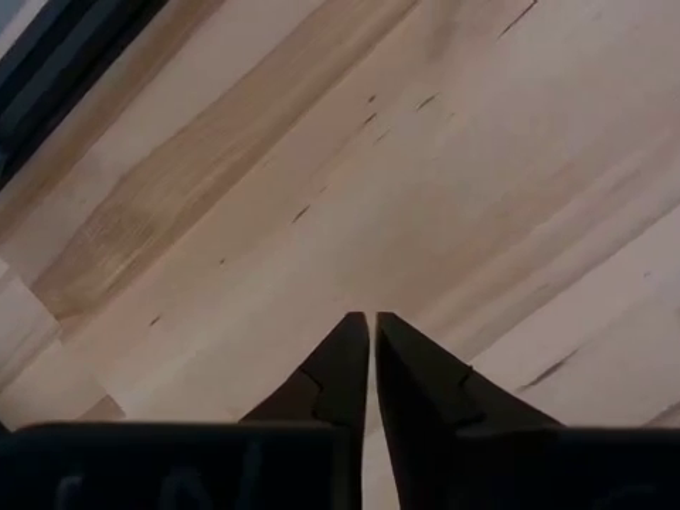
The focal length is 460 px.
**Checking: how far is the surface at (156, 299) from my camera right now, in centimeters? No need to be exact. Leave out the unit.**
19

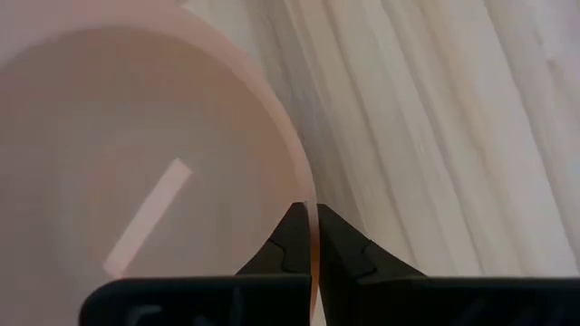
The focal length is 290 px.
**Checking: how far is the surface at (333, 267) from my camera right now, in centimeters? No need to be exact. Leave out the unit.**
8

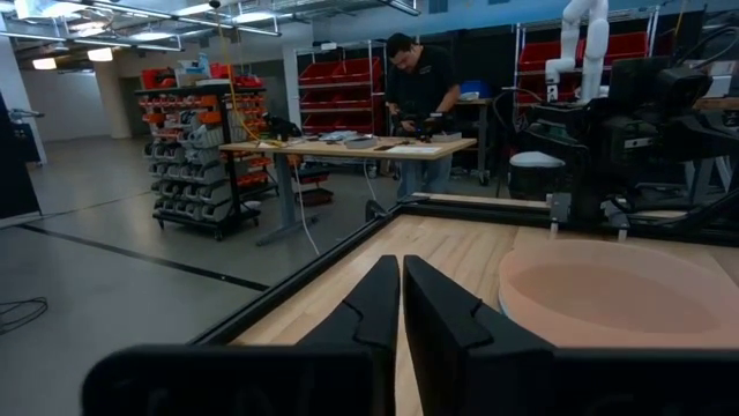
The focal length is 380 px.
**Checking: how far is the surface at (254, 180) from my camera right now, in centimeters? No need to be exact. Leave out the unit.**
408

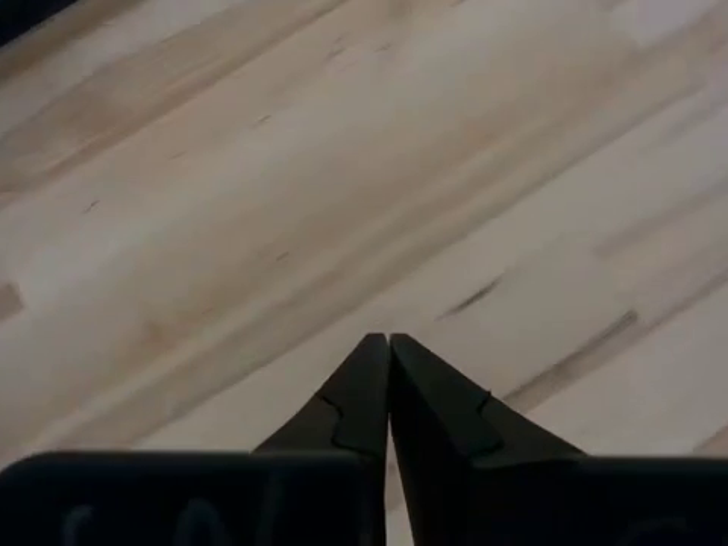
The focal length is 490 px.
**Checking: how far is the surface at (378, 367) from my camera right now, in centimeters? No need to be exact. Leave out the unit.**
9

